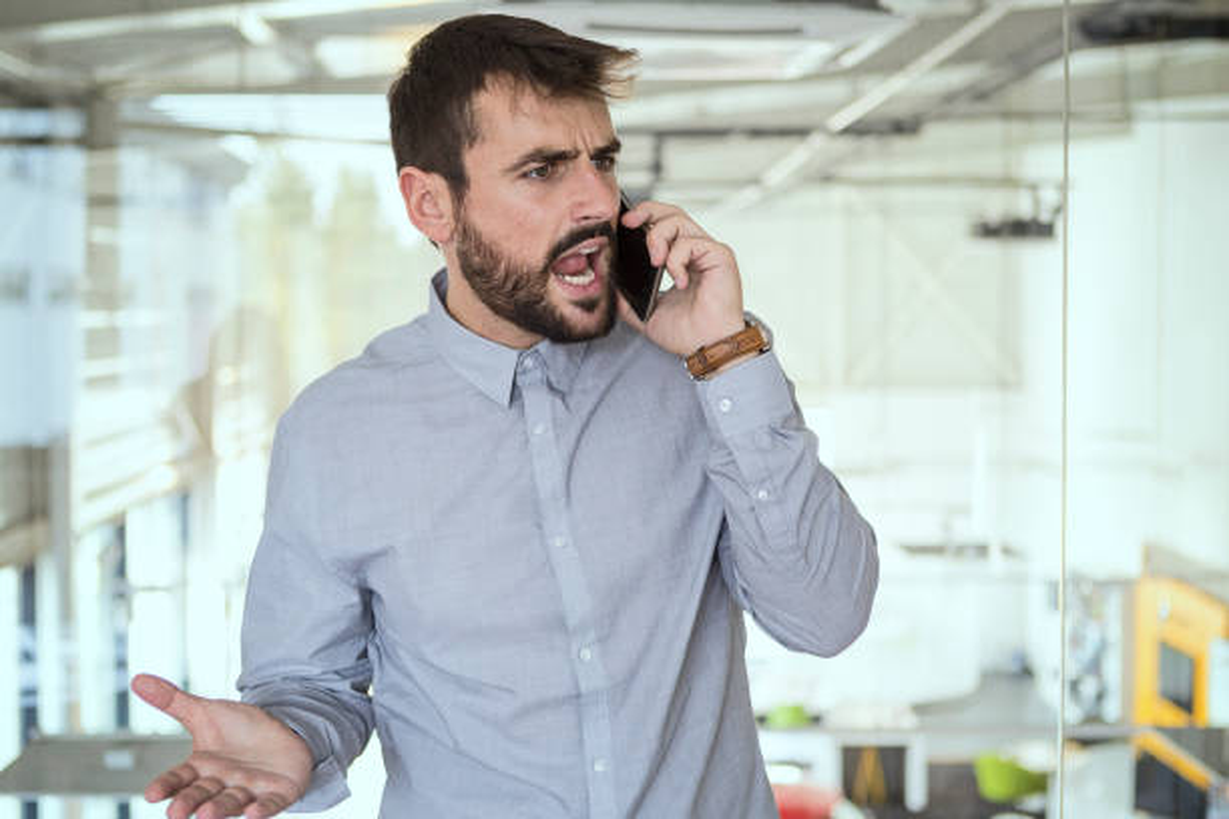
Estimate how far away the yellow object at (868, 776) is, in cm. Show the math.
Opposite edges: (868, 746), (868, 805)
Actual size ≈ 16.2 cm
Size in the image = 805 − 746 = 59 px
Focal length ≈ 1290 px
Depth = focal length × actual size ÷ size in the image = 1290 × 16.2 ÷ 59 = 354.2 cm
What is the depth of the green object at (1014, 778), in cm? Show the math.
Opposite edges: (972, 766), (1046, 788)
Actual size ≈ 21.4 cm
Size in the image = √((1046 − 972)² + (788 − 766)²) = 77 px
Depth = focal length × actual size ÷ size in the image = 1290 × 21.4 ÷ 77 = 358.5 cm
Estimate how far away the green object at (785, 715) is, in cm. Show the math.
Opposite edges: (764, 718), (811, 716)
Actual size ≈ 12.8 cm
Size in the image = √((811 − 764)² + (718 − 716)²) = 47 px
Depth = focal length × actual size ÷ size in the image = 1290 × 12.8 ÷ 47 = 351.3 cm
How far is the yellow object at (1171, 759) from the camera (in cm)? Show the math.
Opposite edges: (1134, 732), (1218, 782)
Actual size ≈ 26.7 cm
Size in the image = √((1218 − 1134)² + (782 − 732)²) = 98 px
Depth = focal length × actual size ÷ size in the image = 1290 × 26.7 ÷ 98 = 351.5 cm
